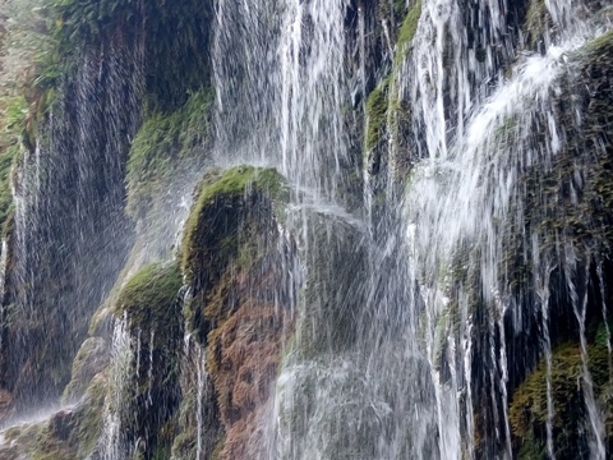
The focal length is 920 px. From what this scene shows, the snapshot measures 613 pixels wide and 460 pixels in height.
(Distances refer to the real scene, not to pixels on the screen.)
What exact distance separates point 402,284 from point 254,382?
56.6 inches

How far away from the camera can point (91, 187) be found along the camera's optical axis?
11.7 meters

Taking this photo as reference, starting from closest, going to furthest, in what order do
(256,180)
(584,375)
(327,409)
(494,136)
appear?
(584,375), (494,136), (327,409), (256,180)

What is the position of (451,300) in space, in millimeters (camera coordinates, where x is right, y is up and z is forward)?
(858, -420, 5453)

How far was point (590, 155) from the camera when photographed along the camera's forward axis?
5.19 metres

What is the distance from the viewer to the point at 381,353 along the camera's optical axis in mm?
7114

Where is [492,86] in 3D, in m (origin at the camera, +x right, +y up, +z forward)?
(1.34, 1.04, 6.64)

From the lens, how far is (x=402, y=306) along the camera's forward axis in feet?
23.9

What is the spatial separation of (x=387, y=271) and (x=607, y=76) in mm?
2636

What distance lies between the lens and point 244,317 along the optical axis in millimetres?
7728

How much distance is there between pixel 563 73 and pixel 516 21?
4.59 feet

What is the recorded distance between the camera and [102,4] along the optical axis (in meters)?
11.3

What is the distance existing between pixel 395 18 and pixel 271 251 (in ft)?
7.61

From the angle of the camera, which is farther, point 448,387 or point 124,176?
point 124,176

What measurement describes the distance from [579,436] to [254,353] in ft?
11.0

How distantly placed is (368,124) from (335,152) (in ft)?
2.81

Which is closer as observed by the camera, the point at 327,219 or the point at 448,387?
the point at 448,387

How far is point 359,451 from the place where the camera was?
6641 mm

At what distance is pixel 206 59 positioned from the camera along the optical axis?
10958 mm

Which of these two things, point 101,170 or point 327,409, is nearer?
point 327,409

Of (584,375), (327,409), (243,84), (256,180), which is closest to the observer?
(584,375)

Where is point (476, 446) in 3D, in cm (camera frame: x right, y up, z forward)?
(95, -120, 511)

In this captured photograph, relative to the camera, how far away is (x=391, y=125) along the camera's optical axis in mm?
7175
